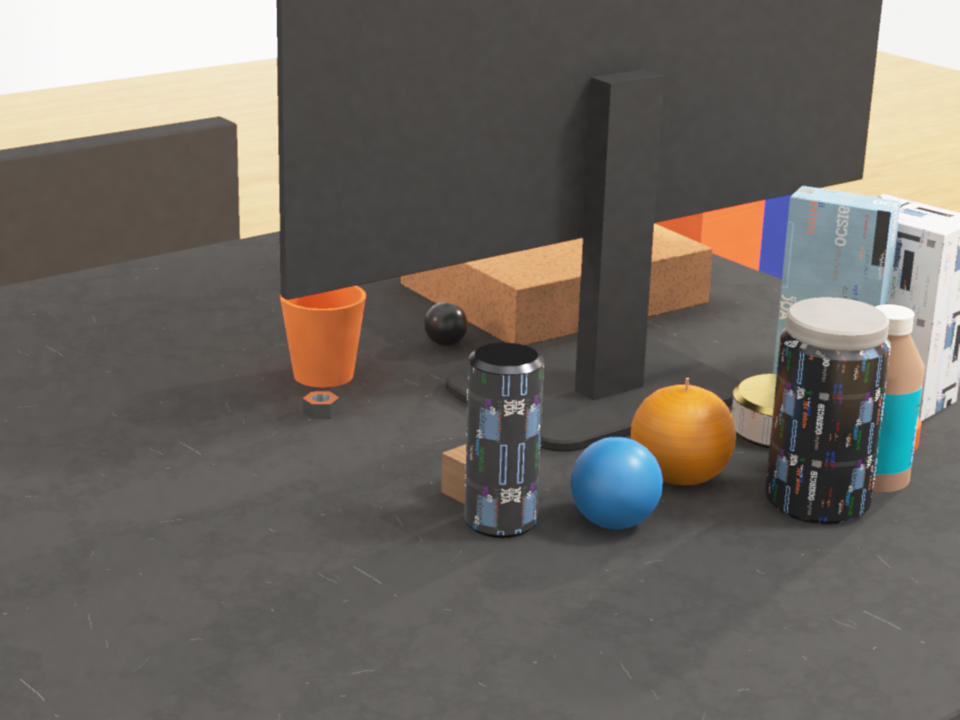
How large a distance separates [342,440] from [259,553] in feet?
0.642

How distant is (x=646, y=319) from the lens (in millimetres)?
1490

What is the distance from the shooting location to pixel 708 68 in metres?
1.474

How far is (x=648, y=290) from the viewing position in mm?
1480

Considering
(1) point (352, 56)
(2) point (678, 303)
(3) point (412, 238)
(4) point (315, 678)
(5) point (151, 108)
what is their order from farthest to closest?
(5) point (151, 108) > (2) point (678, 303) > (3) point (412, 238) > (1) point (352, 56) > (4) point (315, 678)

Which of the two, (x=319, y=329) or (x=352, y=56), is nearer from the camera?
(x=352, y=56)

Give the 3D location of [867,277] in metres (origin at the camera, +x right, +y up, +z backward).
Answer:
(0.315, 0.067, -1.438)

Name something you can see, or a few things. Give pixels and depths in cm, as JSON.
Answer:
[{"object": "can", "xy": [503, 439], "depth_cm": 124.1}, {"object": "cup", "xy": [324, 335], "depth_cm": 149.4}]

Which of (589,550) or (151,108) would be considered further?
(151,108)

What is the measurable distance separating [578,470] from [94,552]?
1.139 ft

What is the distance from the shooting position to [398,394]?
1.510m

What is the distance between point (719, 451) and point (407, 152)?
324 mm

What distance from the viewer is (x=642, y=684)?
1103 mm

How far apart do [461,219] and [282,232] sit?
0.157 m

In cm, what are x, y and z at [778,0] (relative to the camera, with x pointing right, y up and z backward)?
(25.2, 30.4, -149.6)

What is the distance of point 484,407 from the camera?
1.237m

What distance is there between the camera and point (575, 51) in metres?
1.384

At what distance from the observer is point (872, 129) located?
5.778 m
